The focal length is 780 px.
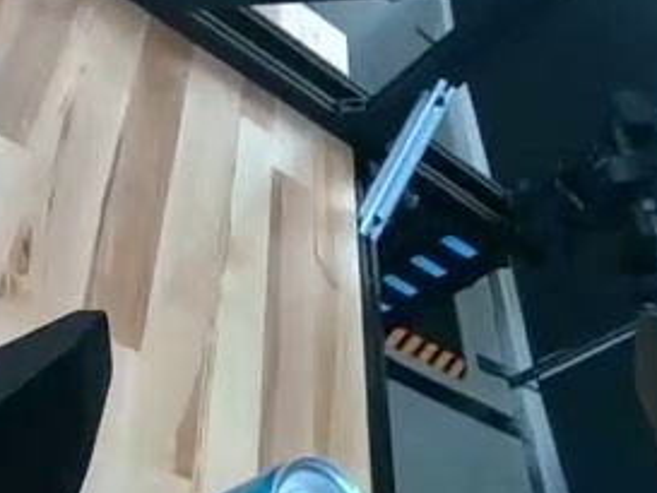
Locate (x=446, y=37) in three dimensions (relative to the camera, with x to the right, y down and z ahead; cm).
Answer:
(10.0, -17.9, 66.2)

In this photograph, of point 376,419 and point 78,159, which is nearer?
point 78,159

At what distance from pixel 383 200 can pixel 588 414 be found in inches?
73.29

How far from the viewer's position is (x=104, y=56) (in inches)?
22.11

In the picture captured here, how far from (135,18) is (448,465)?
1.664 m

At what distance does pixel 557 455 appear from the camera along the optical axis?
2335mm

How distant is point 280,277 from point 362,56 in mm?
397

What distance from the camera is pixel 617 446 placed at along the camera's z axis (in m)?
2.220

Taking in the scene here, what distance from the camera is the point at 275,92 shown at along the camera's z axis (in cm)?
69.1

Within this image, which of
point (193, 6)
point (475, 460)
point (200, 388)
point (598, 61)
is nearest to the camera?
point (200, 388)

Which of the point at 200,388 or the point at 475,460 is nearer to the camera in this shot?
the point at 200,388

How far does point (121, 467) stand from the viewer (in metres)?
0.405

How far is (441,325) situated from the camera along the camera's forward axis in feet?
7.548

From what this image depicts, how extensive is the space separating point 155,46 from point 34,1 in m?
0.100

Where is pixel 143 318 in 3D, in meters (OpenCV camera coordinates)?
(-0.110, 0.043, 0.464)

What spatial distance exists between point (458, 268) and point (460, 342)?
154.2 centimetres

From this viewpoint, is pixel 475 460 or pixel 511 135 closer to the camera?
pixel 475 460

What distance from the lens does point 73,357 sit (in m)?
0.092

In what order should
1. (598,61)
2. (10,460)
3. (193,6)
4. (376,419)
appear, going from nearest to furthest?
(10,460) → (376,419) → (193,6) → (598,61)

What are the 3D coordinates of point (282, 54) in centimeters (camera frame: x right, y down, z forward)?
(-4.3, -17.9, 71.8)

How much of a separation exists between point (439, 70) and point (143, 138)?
0.907 feet

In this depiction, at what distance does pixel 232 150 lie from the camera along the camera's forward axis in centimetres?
61.0

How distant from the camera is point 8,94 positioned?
0.478 meters
